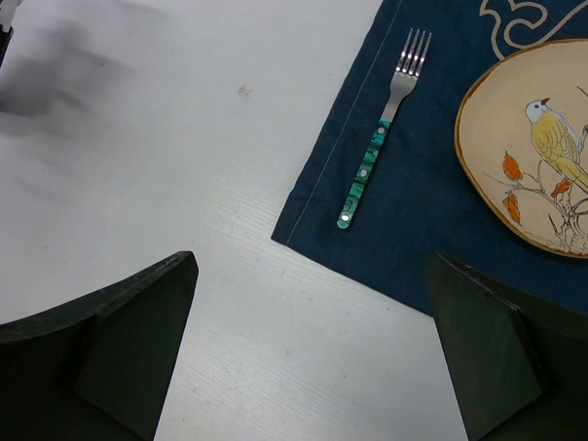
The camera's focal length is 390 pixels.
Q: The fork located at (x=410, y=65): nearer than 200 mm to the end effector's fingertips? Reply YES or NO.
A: NO
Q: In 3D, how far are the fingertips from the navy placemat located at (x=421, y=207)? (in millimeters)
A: 228 mm
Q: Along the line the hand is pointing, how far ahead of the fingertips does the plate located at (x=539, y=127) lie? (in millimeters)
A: 201 mm
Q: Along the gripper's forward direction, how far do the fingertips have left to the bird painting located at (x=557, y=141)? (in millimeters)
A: 186 mm
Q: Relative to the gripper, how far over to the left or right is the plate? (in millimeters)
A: 210 mm right
